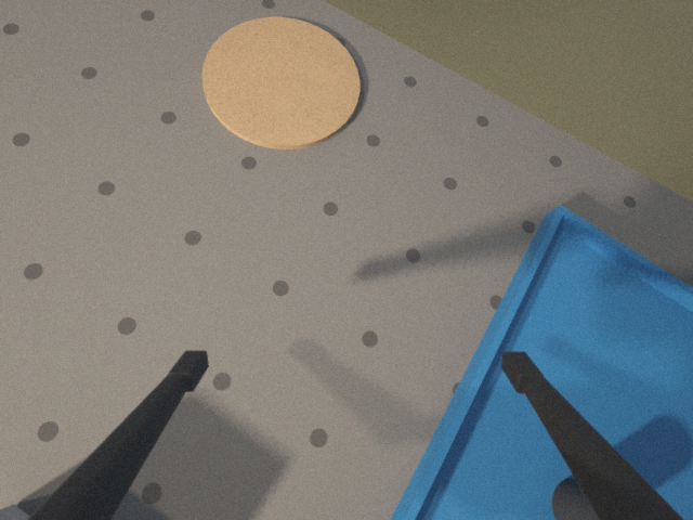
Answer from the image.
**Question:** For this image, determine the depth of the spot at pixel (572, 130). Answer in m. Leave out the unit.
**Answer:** 1.442

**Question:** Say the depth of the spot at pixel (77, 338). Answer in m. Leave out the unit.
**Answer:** 0.195

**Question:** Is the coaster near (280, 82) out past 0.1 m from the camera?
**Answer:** yes

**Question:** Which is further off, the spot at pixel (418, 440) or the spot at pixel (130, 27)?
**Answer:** spot at pixel (130, 27)

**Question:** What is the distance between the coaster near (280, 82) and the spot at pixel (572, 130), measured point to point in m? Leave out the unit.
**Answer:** 1.491

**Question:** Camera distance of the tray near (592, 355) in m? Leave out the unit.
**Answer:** 0.225

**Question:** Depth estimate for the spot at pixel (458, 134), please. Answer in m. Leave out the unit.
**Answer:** 0.261

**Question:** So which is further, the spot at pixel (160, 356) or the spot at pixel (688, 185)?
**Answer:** spot at pixel (688, 185)

